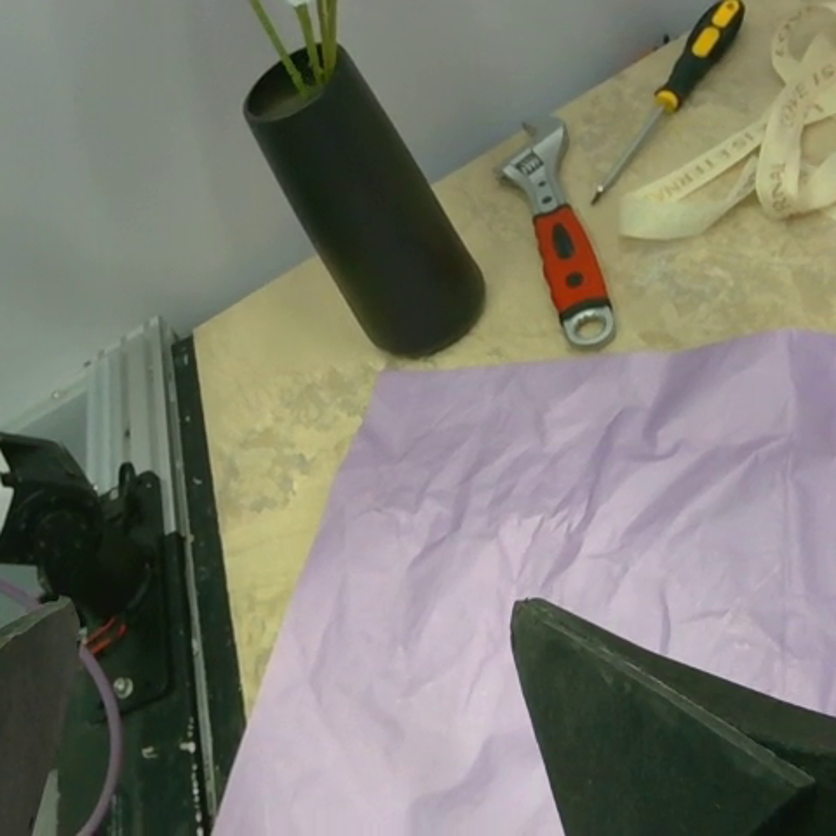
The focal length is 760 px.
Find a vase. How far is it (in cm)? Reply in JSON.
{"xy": [366, 208], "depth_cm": 46.9}
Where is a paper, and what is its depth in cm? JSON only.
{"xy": [751, 495], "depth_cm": 38.7}
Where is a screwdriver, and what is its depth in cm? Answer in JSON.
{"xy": [680, 86], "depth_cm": 56.7}
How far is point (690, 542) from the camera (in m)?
0.392
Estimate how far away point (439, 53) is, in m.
0.624
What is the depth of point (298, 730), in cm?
43.7
